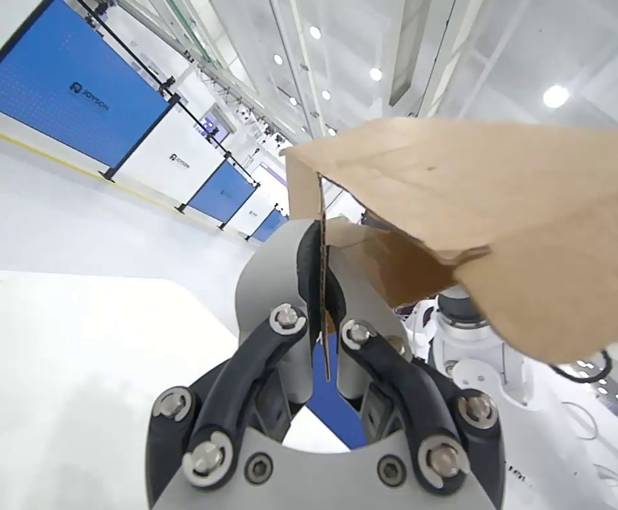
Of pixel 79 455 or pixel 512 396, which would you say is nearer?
pixel 79 455

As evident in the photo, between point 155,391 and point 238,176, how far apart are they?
16.760 ft

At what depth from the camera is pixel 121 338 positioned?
0.38 m

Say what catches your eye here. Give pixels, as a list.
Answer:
- brown carton (537, 224)

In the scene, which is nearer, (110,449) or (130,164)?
(110,449)

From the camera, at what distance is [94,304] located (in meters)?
0.40

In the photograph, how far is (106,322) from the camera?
388mm

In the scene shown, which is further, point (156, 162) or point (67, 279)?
point (156, 162)

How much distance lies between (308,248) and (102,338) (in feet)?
1.17

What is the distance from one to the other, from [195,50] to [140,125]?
3.87 m

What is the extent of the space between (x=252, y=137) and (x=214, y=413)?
7022 mm

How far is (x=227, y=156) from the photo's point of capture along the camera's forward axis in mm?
4743

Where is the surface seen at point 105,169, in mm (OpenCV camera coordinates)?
(-2146, -903, 3311)

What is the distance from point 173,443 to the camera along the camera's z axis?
0.07 m

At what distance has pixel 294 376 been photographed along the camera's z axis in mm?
90

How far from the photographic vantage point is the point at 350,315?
0.307ft

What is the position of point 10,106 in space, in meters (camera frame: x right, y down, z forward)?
(-2.219, -1.101, 2.240)

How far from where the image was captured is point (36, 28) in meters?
2.05
